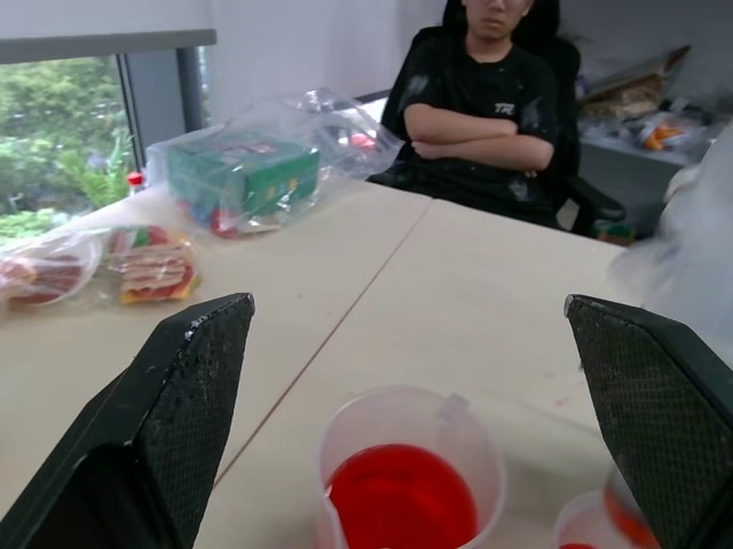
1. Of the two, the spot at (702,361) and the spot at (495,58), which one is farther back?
The spot at (495,58) is farther.
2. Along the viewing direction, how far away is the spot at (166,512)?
The depth is 62 millimetres.
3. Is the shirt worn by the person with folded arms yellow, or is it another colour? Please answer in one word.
Black
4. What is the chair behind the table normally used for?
It is normally used for sitting.
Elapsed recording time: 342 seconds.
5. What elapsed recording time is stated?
The stated elapsed recording time is 342 seconds.
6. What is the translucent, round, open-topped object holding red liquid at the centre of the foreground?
It is a plastic cup.
